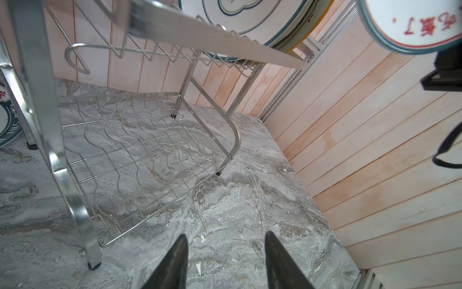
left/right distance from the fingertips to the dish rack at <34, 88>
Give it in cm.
Left by 12.0 cm

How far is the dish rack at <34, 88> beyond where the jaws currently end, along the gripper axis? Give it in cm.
4.4 cm

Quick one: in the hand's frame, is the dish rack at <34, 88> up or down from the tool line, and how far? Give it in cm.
Up by 7.4 cm

